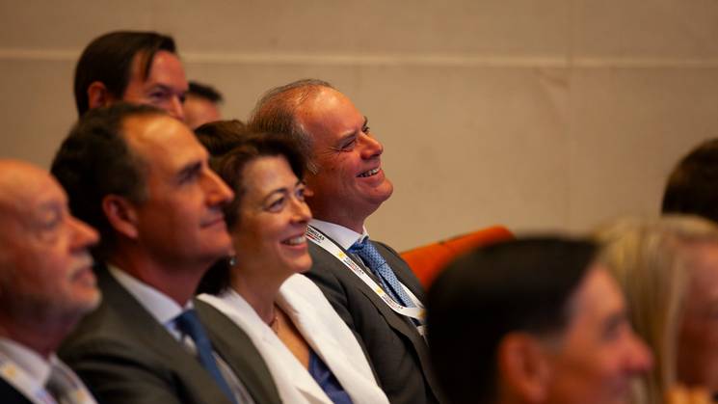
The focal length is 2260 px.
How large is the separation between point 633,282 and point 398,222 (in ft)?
24.7

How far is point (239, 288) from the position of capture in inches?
213

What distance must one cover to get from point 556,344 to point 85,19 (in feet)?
24.6

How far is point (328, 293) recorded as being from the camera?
20.7ft

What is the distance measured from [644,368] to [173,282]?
1.53 m

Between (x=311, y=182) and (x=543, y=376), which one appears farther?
(x=311, y=182)

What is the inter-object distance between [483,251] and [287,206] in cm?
216

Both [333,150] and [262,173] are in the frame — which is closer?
[262,173]

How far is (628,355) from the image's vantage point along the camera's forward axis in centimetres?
330

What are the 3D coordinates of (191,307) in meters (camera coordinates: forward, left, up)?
(4.74, 0.35, -0.22)

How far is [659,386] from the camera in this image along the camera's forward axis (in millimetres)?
3783

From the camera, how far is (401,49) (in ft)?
36.6

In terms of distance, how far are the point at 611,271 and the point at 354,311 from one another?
2601 mm

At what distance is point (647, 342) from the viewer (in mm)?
3854

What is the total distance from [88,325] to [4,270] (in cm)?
68

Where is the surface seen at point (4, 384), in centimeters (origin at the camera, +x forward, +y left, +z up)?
(366, 57, -30)

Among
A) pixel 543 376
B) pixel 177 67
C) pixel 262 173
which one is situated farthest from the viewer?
pixel 177 67

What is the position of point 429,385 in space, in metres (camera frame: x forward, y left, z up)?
(6.54, -0.20, -0.53)

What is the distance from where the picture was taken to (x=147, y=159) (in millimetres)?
4531

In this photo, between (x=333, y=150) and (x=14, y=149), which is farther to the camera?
(x=14, y=149)

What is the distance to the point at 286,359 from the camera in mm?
5367

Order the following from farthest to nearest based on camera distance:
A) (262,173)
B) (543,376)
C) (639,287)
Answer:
(262,173) > (639,287) > (543,376)

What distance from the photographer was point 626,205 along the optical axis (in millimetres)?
11516
